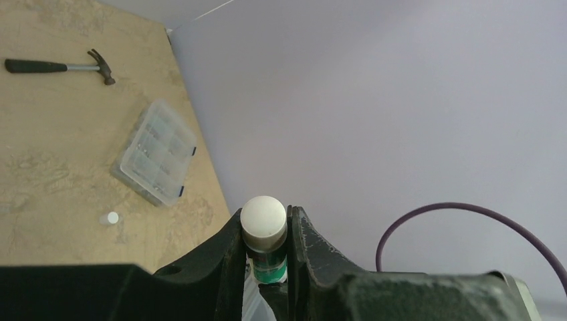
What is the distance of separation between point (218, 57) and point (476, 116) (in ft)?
2.192

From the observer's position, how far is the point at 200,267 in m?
0.072

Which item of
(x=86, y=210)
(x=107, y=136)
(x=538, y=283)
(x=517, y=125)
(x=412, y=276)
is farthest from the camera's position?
(x=538, y=283)

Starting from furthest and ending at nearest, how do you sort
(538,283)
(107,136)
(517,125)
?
(538,283)
(517,125)
(107,136)

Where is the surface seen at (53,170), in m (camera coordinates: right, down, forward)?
(-0.349, 0.011, 0.423)

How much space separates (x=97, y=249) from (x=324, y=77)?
60.3 cm

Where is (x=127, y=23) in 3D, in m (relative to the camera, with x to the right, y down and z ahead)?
(-0.365, -0.318, 0.646)

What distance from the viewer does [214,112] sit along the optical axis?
2.731 ft

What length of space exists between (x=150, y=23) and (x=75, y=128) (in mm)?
388

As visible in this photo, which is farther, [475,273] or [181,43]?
[181,43]

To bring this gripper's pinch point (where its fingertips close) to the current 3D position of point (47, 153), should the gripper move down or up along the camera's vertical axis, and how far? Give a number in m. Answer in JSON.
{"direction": "up", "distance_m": 0.038}

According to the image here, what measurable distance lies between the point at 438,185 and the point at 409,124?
16.8cm

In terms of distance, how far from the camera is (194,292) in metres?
0.045

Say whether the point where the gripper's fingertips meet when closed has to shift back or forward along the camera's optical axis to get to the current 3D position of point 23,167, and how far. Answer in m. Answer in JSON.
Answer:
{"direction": "forward", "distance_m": 0.239}

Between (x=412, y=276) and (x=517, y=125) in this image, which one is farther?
(x=517, y=125)

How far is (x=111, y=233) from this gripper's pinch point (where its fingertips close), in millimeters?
454

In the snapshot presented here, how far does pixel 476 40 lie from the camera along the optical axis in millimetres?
622

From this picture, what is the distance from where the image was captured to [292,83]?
75.8cm

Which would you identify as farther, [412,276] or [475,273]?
[475,273]

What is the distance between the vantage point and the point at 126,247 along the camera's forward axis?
1.651ft

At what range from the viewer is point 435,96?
66.7 centimetres

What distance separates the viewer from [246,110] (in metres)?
0.807

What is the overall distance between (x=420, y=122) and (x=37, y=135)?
0.740 metres

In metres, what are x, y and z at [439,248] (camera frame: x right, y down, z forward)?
(0.388, 0.218, 0.730)

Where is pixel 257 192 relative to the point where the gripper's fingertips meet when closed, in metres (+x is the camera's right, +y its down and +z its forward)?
(-0.083, 0.061, 0.697)

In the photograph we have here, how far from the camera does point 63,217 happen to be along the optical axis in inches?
16.52

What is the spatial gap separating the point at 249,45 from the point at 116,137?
0.418 meters
